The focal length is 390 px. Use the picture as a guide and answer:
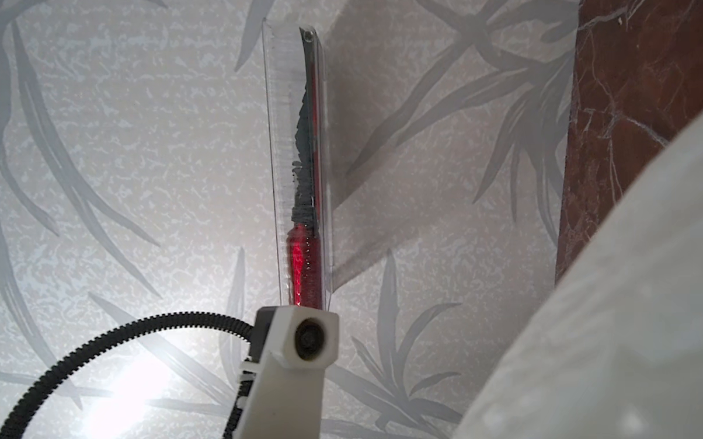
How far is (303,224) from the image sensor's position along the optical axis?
52.1cm

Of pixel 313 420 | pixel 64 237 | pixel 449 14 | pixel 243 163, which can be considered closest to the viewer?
pixel 313 420

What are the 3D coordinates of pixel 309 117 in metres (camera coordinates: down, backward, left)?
(-0.111, -0.491, 0.045)

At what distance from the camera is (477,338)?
2.086ft

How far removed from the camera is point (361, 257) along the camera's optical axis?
0.624 metres

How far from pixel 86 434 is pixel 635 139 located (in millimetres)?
918

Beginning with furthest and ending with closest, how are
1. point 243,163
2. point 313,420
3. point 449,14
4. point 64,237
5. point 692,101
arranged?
point 64,237 → point 243,163 → point 449,14 → point 692,101 → point 313,420

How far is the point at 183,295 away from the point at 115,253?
4.31 inches

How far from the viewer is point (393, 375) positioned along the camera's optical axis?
0.666 m

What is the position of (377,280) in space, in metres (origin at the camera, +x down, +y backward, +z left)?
(0.093, -0.629, -0.045)

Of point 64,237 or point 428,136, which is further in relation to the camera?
point 64,237

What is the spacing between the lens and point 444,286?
0.620 m

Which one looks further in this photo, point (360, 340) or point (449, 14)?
point (360, 340)

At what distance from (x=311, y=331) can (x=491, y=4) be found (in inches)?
19.66

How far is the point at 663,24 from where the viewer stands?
0.309 metres

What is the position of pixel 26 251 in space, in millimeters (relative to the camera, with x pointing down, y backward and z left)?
(50, -668, 470)

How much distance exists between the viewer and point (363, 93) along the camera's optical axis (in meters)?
0.573

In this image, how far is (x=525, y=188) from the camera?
57.4 cm

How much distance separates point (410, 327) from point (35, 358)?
0.603 metres

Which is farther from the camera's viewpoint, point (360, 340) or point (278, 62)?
point (360, 340)

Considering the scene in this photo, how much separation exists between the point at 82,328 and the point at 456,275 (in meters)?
0.599

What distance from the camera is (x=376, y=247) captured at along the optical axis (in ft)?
2.028

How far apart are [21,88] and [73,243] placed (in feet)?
0.659
